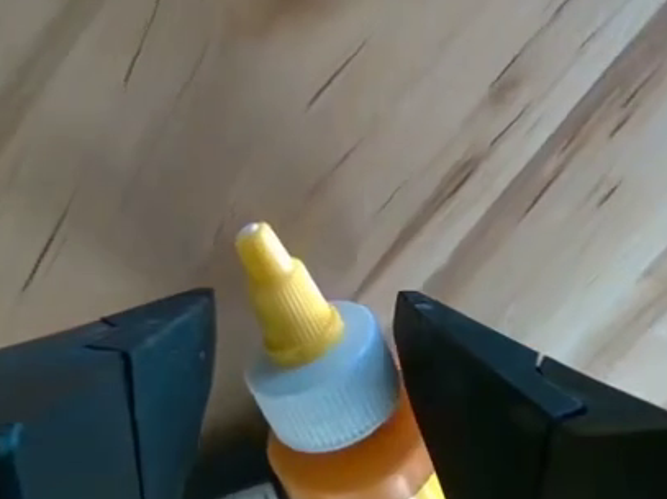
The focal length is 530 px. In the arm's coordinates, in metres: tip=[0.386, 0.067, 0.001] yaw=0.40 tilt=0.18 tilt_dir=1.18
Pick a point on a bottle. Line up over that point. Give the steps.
Bottle: pixel (348, 458)
Where the gripper would land: (313, 310)
Offset right in the picture ≈ 0.003 m
Offset up in the picture ≈ -0.022 m
Picture right, in the arm's axes = (cos(yaw), sin(yaw)) = (cos(0.40), sin(0.40)) = (0.921, 0.389)
Picture up, in the arm's axes = (-sin(yaw), cos(yaw)) = (-0.389, 0.921)
Move = offset right * picture right + offset up * picture up = 0.003 * (0.921, 0.389) + (-0.022) * (-0.389, 0.921) = (0.011, -0.019) m
New position = tip + move = (0.386, 0.067) + (0.011, -0.019) = (0.397, 0.048) m
Length of the move = sqrt(0.011^2 + (-0.019)^2) = 0.022 m
Lined up before the move (within 0.02 m)? 0.022 >= 0.02, so no
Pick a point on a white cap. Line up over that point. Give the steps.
White cap: pixel (326, 400)
Where the gripper would land: (313, 310)
Offset right in the picture ≈ -0.002 m
Offset up in the picture ≈ -0.009 m
Picture right, in the arm's axes = (cos(yaw), sin(yaw)) = (cos(0.40), sin(0.40)) = (0.921, 0.389)
Picture up, in the arm's axes = (-sin(yaw), cos(yaw)) = (-0.389, 0.921)
Move = offset right * picture right + offset up * picture up = -0.002 * (0.921, 0.389) + (-0.009) * (-0.389, 0.921) = (0.002, -0.009) m
New position = tip + move = (0.386, 0.067) + (0.002, -0.009) = (0.388, 0.058) m
Length of the move = sqrt(0.002^2 + (-0.009)^2) = 0.009 m
Lined up before the move (within 0.02 m)? 0.009 < 0.02, so yes
